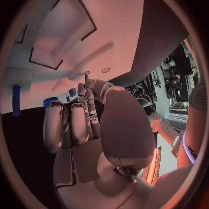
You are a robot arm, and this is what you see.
the spot at (x=85, y=60) depth from viewpoint (inches)	3.7
sensor-to-spot at (x=142, y=53) distance (inches)	4.6
the spot at (x=147, y=55) distance to camera (inches)	5.1
the spot at (x=83, y=66) observed depth (inches)	4.1
